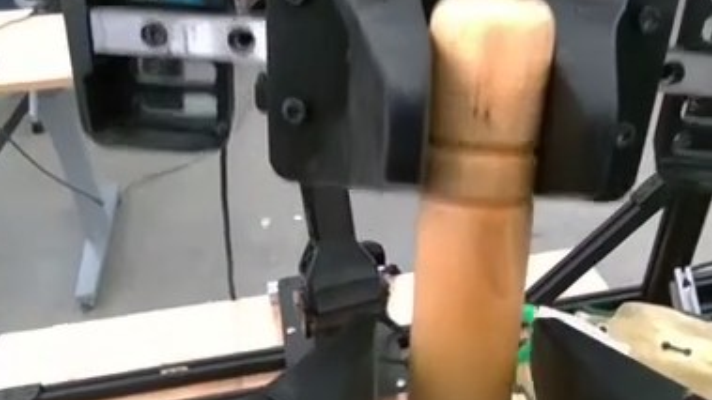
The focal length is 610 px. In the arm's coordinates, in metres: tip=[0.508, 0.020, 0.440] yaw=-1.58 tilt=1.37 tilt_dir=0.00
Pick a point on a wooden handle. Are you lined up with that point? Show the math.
Wooden handle: pixel (493, 25)
Going straight down, the gripper lands at: (459, 349)
Error right in the image ≈ 0.003 m
Error up in the image ≈ -0.001 m
Image right, in the arm's axes = (cos(yaw), sin(yaw)) = (cos(-1.58), sin(-1.58)) = (-0.009, -1.000)
Image up, in the arm's axes = (-sin(yaw), cos(yaw)) = (1.000, -0.009)
Move = error right × image right + error up × image up = 0.003 × (-0.009, -1.000) + (-0.001) × (1.000, -0.009) = (-0.001, -0.003) m
Target = tip + move = (0.508, 0.020) + (-0.001, -0.003) = (0.507, 0.017) m
Length of the move = √((-0.001)² + (-0.003)²) = 0.003 m
Lined up (within 0.02 m)? 0.003 < 0.02, so yes
